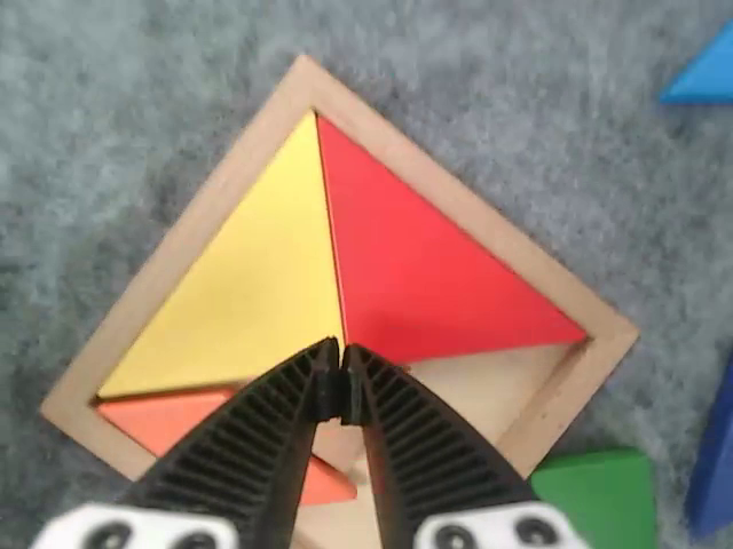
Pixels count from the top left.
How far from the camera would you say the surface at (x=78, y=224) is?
5.9in
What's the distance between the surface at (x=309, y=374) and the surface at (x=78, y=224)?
3.5in
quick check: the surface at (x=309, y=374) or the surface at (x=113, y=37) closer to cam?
The surface at (x=309, y=374)
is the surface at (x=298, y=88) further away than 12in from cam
No
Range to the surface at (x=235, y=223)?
5.8in
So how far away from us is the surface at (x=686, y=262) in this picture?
6.2in
